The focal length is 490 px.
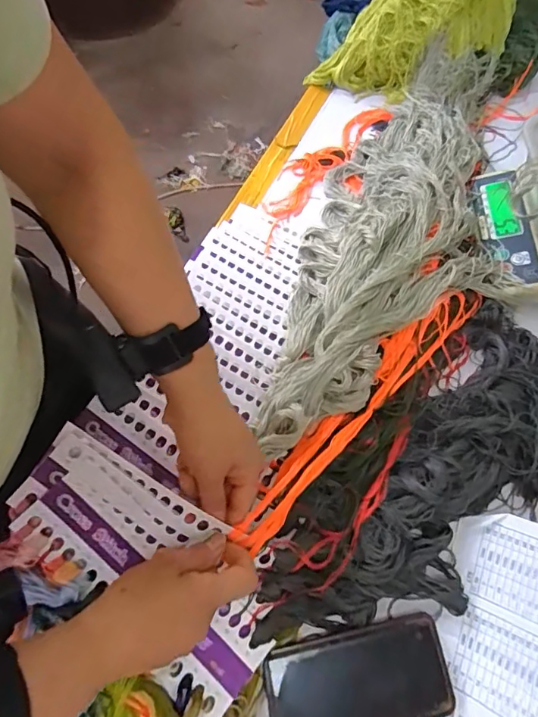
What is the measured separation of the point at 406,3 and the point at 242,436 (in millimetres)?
695

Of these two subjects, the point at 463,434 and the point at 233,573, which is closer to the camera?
the point at 233,573

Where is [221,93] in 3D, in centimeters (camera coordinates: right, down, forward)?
(-17.0, -98.1, 166.4)

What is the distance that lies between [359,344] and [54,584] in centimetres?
35.4

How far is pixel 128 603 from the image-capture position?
0.392 meters

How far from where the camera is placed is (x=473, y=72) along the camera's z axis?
70.3 cm

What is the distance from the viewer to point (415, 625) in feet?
1.653

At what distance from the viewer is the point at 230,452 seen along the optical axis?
0.436 m

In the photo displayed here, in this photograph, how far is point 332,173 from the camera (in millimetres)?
700

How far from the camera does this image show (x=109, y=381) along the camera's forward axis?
41.5 cm

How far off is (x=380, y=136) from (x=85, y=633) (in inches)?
27.83

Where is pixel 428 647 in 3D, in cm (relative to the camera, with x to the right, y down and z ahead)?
(15.3, 26.5, 49.6)

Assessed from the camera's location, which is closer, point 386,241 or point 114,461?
point 114,461

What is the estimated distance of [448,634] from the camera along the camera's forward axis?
0.520 meters

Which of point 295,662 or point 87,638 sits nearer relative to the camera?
point 87,638

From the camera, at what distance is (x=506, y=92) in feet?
2.434

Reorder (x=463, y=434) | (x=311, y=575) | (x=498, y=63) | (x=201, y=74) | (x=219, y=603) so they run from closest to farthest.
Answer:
(x=219, y=603), (x=311, y=575), (x=463, y=434), (x=498, y=63), (x=201, y=74)

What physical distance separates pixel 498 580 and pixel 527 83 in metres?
0.764

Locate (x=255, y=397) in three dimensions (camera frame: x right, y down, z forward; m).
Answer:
(-0.012, 0.037, 0.554)

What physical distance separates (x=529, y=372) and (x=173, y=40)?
1.871m

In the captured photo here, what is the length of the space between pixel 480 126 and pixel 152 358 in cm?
66.2

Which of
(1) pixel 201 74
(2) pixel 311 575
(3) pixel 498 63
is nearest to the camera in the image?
(2) pixel 311 575

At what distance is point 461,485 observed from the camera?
1.738ft
